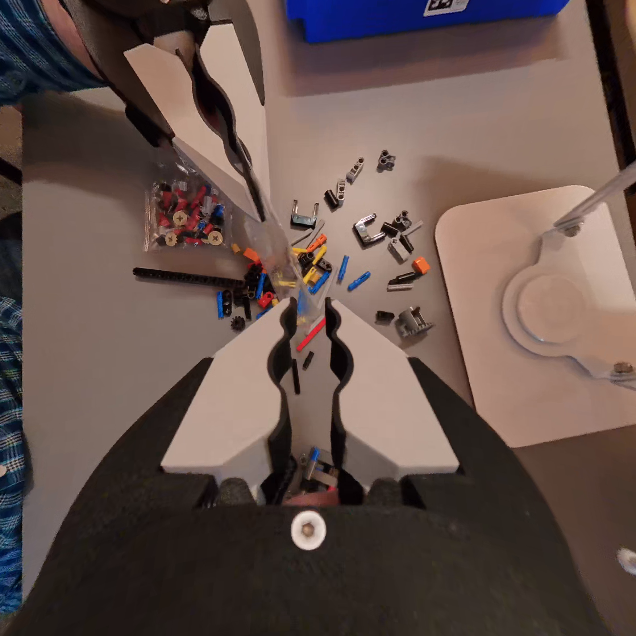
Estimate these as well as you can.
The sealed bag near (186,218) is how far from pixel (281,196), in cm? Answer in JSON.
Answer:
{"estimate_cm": 9.2}
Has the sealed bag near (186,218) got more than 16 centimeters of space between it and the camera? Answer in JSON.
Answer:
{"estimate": true}
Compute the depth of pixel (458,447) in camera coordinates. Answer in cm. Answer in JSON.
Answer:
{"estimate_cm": 6.7}
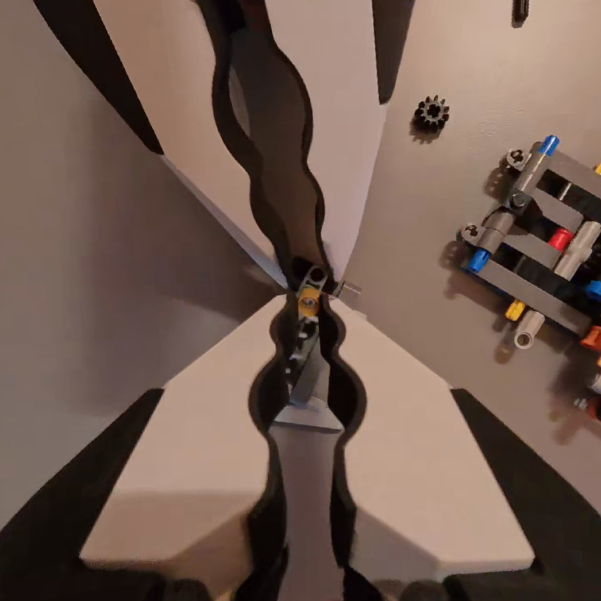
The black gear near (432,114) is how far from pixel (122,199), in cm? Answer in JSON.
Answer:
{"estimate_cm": 13.4}
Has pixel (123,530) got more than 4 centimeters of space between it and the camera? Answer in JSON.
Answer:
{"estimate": true}
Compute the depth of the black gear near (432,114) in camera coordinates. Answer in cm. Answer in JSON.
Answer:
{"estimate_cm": 19.1}
